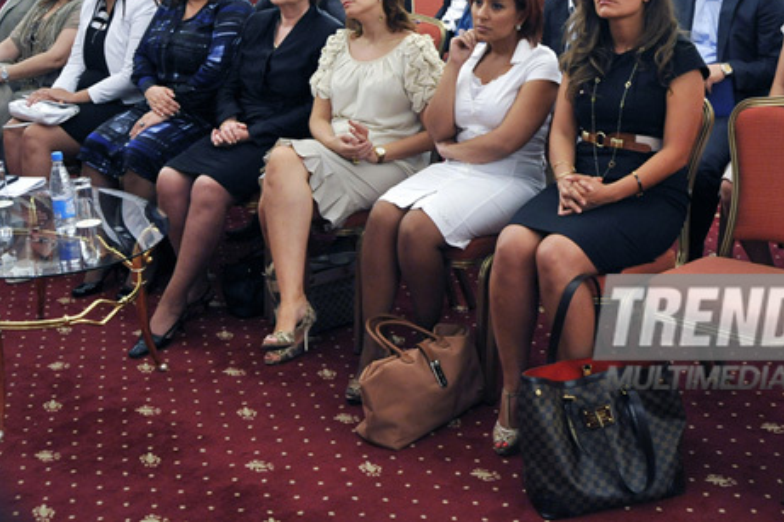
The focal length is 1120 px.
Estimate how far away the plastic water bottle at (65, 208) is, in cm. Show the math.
Edge pixels: (56, 152), (71, 264)
True size ≈ 35.7 cm
Apparent size = √((71 − 56)² + (264 − 152)²) = 113 px
Distance from the camera = focal length × true size ÷ apparent size = 1120 × 35.7 ÷ 113 = 353.8 cm
